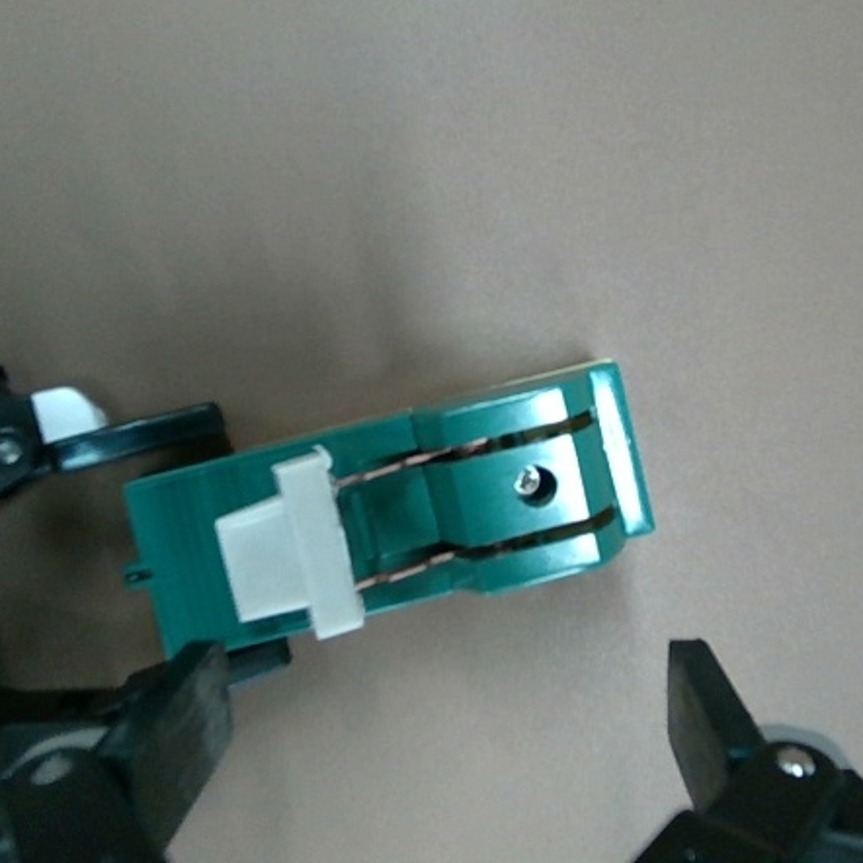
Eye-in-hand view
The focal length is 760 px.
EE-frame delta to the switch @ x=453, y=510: Right 0.1 in, up 1.4 in and forward 0.2 in.
